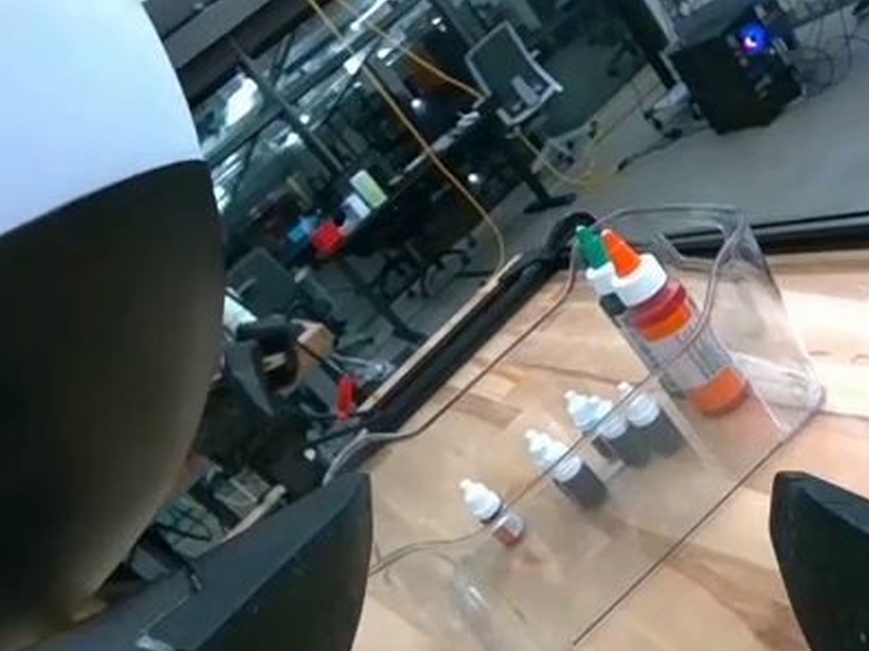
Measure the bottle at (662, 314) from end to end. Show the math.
True size ≈ 11.4 cm
Endpoints: (607, 232), (728, 410)
Apparent size = √((728 − 607)² + (410 − 232)²) = 215 px
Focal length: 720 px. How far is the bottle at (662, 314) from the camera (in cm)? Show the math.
Depth = focal length × true size / apparent size = 720 × 11.4 / 215 = 38.2 cm
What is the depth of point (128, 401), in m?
0.12
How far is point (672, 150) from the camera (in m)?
4.12
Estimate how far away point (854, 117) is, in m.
2.83
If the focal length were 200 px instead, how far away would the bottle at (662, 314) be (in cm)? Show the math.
Depth = focal length × true size / apparent size = 200 × 11.4 / 215 = 10.6 cm
